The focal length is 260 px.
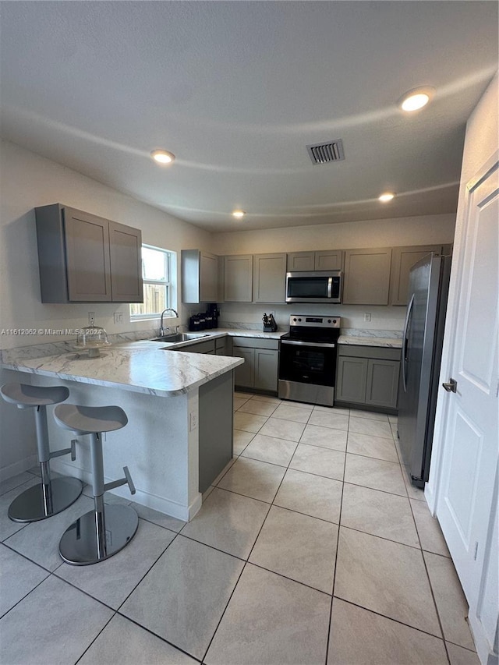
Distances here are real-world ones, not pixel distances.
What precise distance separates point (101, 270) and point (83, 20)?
1649 mm

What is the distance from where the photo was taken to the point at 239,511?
1.76 m

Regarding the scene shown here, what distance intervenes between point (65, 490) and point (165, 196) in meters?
2.95

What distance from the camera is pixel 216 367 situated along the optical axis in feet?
6.01

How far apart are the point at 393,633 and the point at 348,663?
25 centimetres

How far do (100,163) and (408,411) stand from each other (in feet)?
11.2

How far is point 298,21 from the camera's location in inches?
42.9

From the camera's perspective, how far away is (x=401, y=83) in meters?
1.39

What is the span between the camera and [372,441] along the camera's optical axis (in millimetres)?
2680

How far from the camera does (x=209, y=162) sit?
2.24m

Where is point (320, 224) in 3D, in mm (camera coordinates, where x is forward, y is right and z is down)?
(3990, 1083, -1633)

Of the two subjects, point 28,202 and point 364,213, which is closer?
point 28,202

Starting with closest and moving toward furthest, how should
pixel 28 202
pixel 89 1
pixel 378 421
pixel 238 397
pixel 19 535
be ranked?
pixel 89 1, pixel 19 535, pixel 28 202, pixel 378 421, pixel 238 397

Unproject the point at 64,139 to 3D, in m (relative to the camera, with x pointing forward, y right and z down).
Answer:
(1.94, -1.37, -1.43)

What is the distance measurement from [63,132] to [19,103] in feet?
0.92

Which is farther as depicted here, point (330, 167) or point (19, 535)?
point (330, 167)

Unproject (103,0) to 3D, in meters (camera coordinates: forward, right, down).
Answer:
(1.03, -0.57, -1.30)

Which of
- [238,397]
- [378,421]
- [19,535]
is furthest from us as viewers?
[238,397]

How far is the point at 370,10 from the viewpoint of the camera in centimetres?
104

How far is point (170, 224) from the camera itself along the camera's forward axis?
3695 millimetres

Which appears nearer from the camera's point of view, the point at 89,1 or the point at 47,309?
the point at 89,1

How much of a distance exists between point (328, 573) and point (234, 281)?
3634mm

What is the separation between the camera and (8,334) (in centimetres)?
204
